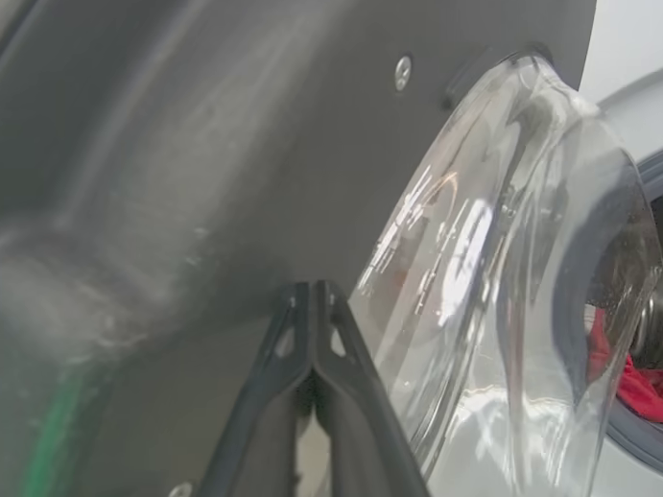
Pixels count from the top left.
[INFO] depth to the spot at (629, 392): 0.480m.
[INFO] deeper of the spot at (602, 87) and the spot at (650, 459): The spot at (650, 459).
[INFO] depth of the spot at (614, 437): 0.468m.
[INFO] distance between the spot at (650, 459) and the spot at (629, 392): 0.064m.
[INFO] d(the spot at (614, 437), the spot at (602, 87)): 0.336m.
